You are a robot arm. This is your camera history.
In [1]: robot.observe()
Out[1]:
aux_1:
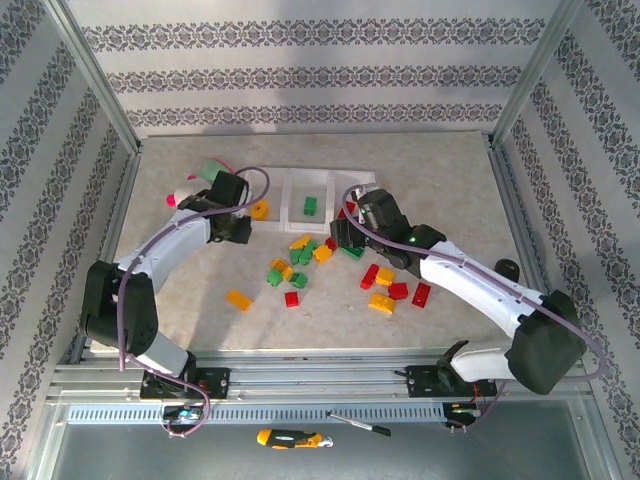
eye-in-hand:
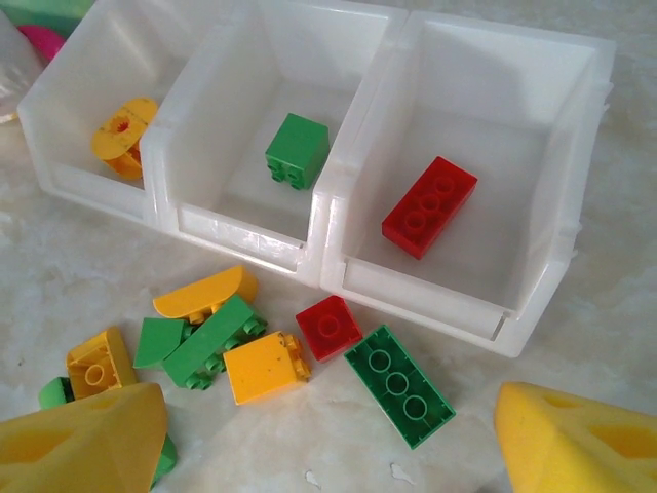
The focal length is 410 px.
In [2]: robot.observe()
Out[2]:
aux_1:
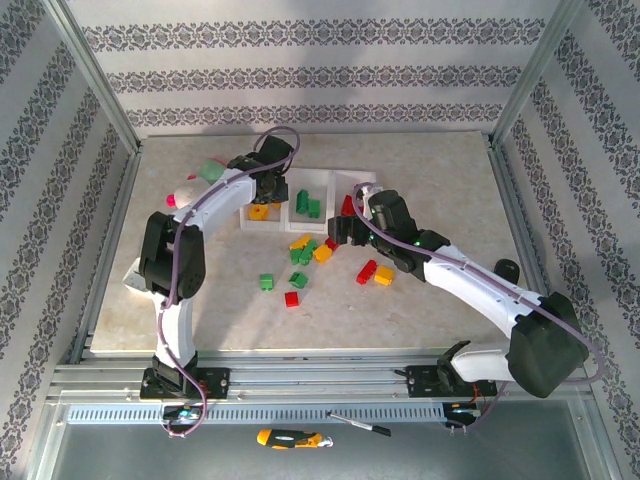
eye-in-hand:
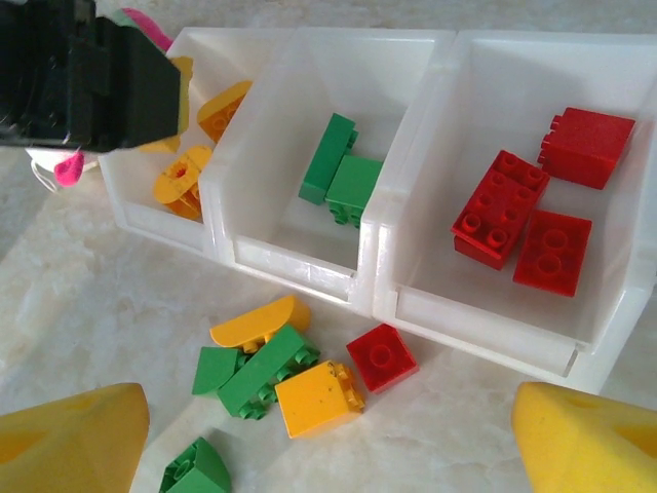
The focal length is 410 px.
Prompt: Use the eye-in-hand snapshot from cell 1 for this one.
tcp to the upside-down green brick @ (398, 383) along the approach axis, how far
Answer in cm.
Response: 10.8 centimetres more.

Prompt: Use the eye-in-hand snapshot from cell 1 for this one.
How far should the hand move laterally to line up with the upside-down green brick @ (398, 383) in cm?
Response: 4.0 centimetres right to line up with the upside-down green brick @ (398, 383).

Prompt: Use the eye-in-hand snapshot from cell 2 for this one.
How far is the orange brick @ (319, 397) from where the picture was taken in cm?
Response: Around 23.2 centimetres.

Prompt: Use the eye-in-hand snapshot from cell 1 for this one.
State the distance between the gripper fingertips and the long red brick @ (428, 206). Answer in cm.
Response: I estimate 19.8 centimetres.

